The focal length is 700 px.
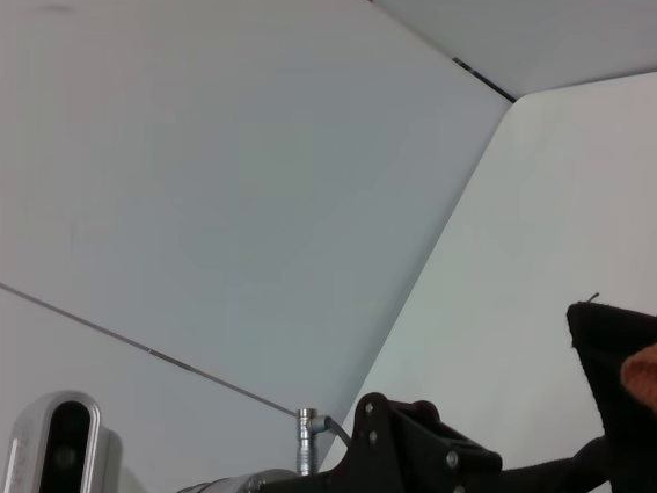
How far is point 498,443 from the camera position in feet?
1.716

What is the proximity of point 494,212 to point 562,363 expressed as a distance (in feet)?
0.712

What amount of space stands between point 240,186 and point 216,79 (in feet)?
0.337

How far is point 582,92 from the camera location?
0.662 m

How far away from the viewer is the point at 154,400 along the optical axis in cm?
68.0

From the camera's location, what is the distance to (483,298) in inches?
24.83

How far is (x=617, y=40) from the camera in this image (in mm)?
569

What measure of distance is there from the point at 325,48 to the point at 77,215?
0.287 meters

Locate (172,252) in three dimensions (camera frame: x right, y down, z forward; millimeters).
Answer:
(-150, 6, 671)

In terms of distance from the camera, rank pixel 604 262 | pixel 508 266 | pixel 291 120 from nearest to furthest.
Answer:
pixel 604 262 → pixel 508 266 → pixel 291 120

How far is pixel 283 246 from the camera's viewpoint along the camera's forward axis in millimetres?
708

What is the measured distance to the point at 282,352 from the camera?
0.721 meters

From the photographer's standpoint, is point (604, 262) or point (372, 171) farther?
point (372, 171)

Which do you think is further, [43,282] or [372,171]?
[372,171]

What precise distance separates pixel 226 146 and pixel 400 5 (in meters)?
0.219

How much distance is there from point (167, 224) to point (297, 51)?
210 millimetres

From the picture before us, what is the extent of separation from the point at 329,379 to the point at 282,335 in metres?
0.074

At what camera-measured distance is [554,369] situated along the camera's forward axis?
1.672 ft

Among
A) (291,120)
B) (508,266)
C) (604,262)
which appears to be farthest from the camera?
(291,120)

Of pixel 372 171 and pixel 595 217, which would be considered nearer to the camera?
pixel 595 217

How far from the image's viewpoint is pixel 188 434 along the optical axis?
69.5 centimetres

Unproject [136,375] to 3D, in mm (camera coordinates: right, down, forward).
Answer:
(-184, 123, 671)

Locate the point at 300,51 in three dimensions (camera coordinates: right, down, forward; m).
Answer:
(-0.027, -0.191, 0.691)
